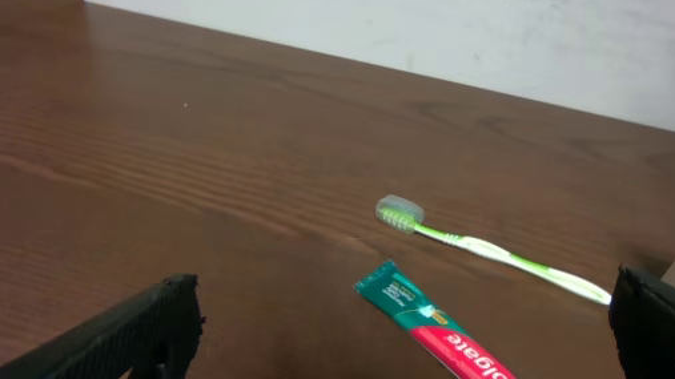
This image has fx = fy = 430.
(1) Is the gap between the fingertips and the green toothbrush smaller than 52 cm?
[1] Yes
[2] No
Solution: [1]
(2) Is the toothpaste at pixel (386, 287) less than 12 cm from where the fingers end?
[1] Yes
[2] No
Solution: [2]
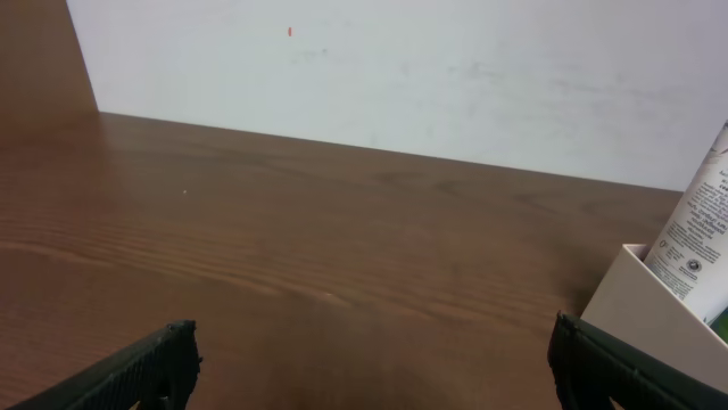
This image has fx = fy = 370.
(3) Is the gap between the fingertips and the white tube smaller than 36 cm?
[1] Yes
[2] No
Solution: [1]
